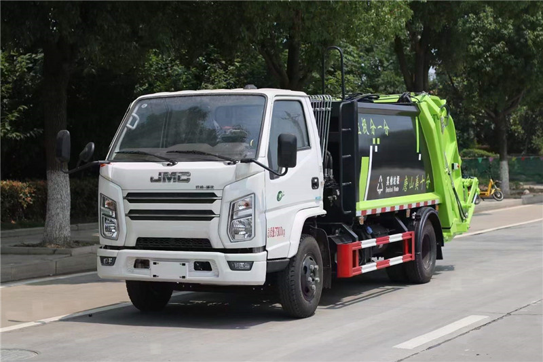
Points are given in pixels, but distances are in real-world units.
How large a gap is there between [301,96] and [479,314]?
3.18 m

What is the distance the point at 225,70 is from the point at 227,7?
1175 centimetres

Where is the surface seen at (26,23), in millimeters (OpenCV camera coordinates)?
(-3908, -2508, 13336)

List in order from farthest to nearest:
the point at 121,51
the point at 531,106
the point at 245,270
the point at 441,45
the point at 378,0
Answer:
1. the point at 531,106
2. the point at 441,45
3. the point at 378,0
4. the point at 121,51
5. the point at 245,270

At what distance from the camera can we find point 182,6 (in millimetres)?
15469

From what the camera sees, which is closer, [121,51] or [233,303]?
[233,303]

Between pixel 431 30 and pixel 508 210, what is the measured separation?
6.51 meters

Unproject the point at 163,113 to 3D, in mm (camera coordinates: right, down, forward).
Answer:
(-1205, -748, 9320)

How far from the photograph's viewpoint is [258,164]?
27.5 feet

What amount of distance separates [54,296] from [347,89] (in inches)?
705

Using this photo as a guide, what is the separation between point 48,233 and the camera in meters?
15.2

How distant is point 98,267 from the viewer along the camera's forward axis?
9.05 m

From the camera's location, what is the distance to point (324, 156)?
33.2 feet

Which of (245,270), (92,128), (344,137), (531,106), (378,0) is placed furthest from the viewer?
(531,106)

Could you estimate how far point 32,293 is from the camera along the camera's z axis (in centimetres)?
1149

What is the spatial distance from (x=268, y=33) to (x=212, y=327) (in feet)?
35.5

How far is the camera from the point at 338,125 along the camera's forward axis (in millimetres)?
10258

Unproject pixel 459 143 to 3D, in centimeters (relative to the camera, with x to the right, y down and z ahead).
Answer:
(1206, -239, 5359)

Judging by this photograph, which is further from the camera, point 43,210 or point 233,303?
point 43,210

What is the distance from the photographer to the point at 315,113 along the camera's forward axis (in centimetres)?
1030

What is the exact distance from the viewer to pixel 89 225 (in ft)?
66.6

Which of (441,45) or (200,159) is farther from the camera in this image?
(441,45)

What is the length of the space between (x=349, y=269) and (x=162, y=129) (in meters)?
2.77
